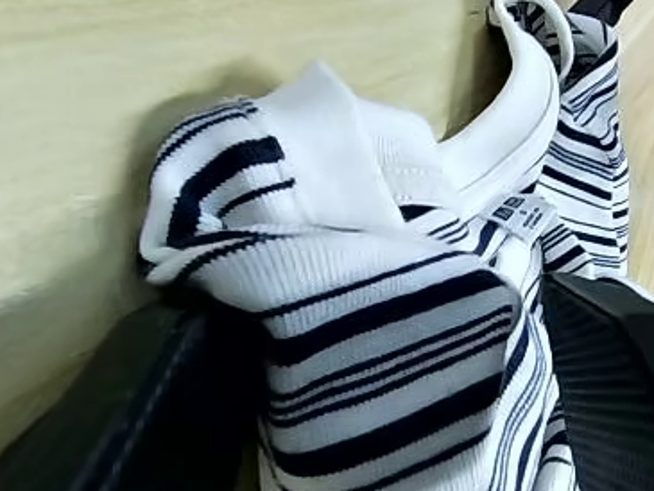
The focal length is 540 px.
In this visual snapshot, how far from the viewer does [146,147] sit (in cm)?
8.7

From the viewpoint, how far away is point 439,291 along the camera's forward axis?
0.081 metres

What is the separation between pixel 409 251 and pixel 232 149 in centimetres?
3.1

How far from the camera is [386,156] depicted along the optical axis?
102 millimetres

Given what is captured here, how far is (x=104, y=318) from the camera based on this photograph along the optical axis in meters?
0.082

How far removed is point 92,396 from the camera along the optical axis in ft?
0.218

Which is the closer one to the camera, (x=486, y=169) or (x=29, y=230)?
(x=29, y=230)

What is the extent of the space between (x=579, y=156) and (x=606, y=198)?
0.021 m

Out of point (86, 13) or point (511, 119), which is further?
point (511, 119)

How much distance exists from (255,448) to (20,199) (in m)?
0.049

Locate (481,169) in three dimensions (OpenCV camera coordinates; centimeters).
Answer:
(4.1, -2.0, 14.1)

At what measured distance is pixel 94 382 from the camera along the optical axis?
0.225ft

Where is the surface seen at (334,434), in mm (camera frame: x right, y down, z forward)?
(1, 28, 82)

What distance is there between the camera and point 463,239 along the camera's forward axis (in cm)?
12.5

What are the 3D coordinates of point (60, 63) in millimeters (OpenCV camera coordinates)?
(-34, -24, 78)

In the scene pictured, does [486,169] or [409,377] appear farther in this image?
[486,169]

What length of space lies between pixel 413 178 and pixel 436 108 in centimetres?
5.4

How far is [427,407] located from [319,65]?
5.9cm

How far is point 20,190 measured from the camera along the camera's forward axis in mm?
73

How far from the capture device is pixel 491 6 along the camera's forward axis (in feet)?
0.591

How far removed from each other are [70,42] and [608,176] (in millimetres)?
187
